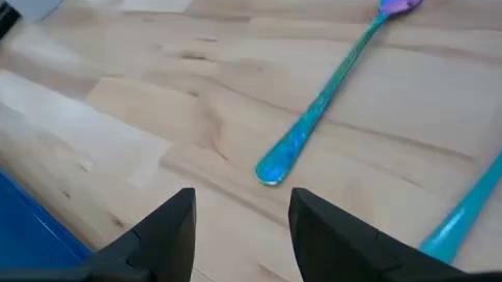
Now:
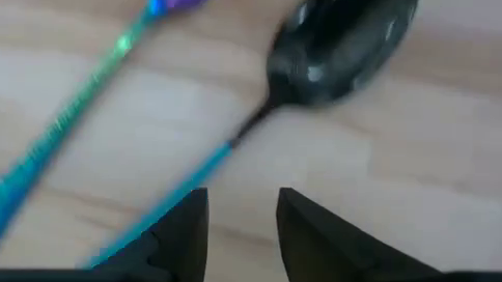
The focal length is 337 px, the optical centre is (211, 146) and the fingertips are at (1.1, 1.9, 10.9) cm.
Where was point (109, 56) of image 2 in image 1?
[355, 42]
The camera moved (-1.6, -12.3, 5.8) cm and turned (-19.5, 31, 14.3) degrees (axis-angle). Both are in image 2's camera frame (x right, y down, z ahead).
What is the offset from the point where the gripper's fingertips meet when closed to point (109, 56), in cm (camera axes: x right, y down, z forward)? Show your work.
Match in image 1: (355, 42)
Lens distortion: small
Corrected for the turn = (355, 42) rotated by (19.5, -31, -14.3) degrees = (123, -109)
Shift in y = -109 - 56 = -165 px
Pixels from centre = -109 - 146 = -255 px
Depth = (focal length * move down - pixels from centre * move ahead) / shift = (337 * (-12.3) - (-255) * 5.8) / (-165) = (-4145.1 - (-1479)) / (-165) = -2666.1 / (-165) = 16.2 cm
Right of the camera = (x - centre x) * depth / focal length = (109 - 211) * 16.2 / 337 = -4.9 cm
Down from the camera = (y - centre y) * depth / focal length = (56 - 146) * 16.2 / 337 = -4.3 cm
Offset = (right, down, depth) - fingertips = (-4.9, -4.3, 16.2) - (1.1, 1.9, 10.9) = (-6.0, -6.2, 5.3) cm
Is that point where the fingertips would close? no
